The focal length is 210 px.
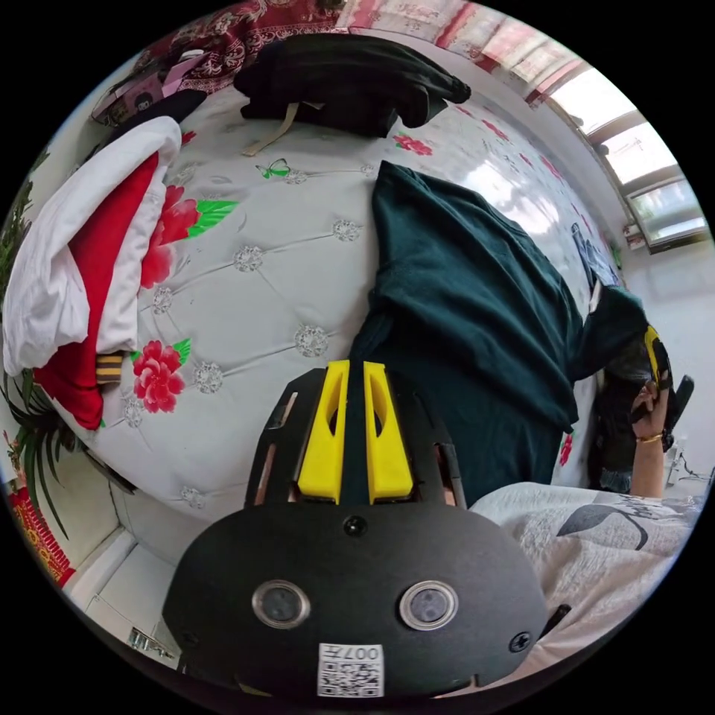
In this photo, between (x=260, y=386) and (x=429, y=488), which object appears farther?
(x=260, y=386)

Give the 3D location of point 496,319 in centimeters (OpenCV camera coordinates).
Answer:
(19.8, -6.4, 26.2)

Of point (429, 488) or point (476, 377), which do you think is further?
point (476, 377)

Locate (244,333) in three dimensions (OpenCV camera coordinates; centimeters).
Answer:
(-12.9, -3.4, 21.3)

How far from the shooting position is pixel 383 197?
247 mm

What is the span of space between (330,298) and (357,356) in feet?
0.253

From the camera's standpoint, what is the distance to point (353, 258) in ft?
0.808

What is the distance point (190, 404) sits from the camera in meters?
0.192

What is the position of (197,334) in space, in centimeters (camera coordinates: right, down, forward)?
(-18.8, -3.4, 19.9)

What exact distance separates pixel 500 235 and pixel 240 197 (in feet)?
1.473

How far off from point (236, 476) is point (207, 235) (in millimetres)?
303

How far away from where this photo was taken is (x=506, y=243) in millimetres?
307

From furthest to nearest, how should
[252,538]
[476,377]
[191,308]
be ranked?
[476,377] → [191,308] → [252,538]

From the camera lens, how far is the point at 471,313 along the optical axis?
24.9 cm

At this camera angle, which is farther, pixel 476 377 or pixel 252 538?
pixel 476 377

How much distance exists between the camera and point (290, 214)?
229 millimetres

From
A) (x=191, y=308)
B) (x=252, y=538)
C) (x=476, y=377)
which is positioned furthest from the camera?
(x=476, y=377)

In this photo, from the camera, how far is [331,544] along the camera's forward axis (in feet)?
0.137

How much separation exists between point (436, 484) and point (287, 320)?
21.6 cm

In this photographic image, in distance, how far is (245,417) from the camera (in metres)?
0.207

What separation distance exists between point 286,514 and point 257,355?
0.652 ft

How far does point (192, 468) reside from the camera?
7.15 inches

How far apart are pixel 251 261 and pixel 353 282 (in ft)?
0.423
